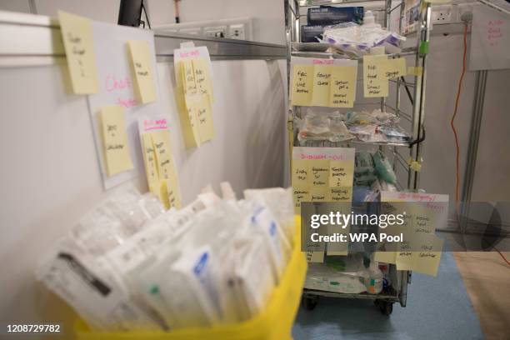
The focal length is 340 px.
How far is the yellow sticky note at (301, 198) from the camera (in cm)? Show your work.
Opposite edges: (293, 186), (296, 214)
Physical size ≈ 10.7 cm
Size in the image = sqrt((296 - 293)^2 + (214 - 186)^2) = 28 px
Distance = focal length * physical size / size in the image = 340 * 10.7 / 28 = 129.9 cm
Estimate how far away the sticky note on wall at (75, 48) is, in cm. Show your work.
Opposite edges: (72, 13), (88, 94)
Physical size ≈ 11.9 cm
Size in the image = sqrt((88 - 72)^2 + (94 - 13)^2) = 83 px
Distance = focal length * physical size / size in the image = 340 * 11.9 / 83 = 48.7 cm
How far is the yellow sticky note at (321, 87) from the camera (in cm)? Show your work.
Opposite edges: (323, 63), (320, 106)
Physical size ≈ 15.7 cm
Size in the image = sqrt((323 - 320)^2 + (106 - 63)^2) = 43 px
Distance = focal length * physical size / size in the image = 340 * 15.7 / 43 = 124.1 cm
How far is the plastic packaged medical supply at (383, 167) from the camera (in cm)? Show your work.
Opposite edges: (377, 150), (394, 185)
Physical size ≈ 16.1 cm
Size in the image = sqrt((394 - 377)^2 + (185 - 150)^2) = 39 px
Distance = focal length * physical size / size in the image = 340 * 16.1 / 39 = 140.4 cm
